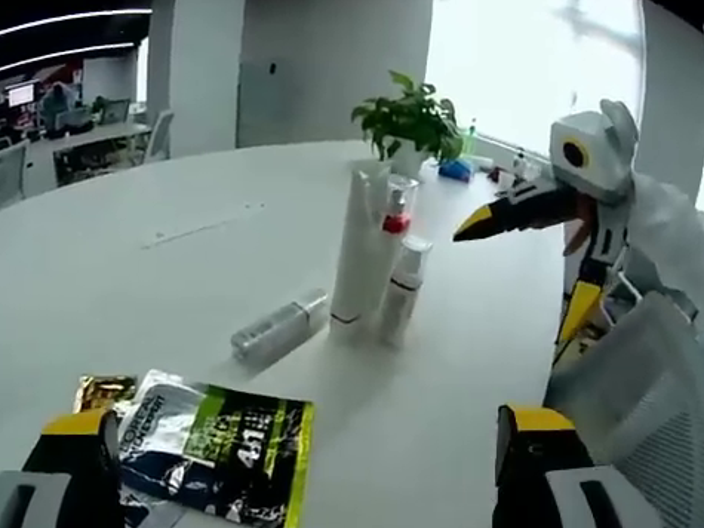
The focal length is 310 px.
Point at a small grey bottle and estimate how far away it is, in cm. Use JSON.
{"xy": [279, 327], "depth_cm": 30.9}
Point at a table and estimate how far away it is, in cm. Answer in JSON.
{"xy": [125, 269], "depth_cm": 41.5}
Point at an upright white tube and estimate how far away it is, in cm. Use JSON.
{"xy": [357, 246], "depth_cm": 26.7}
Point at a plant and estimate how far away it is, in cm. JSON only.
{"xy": [409, 120], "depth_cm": 87.8}
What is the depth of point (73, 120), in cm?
224.2
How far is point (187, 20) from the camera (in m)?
2.017
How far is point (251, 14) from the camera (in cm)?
295.3
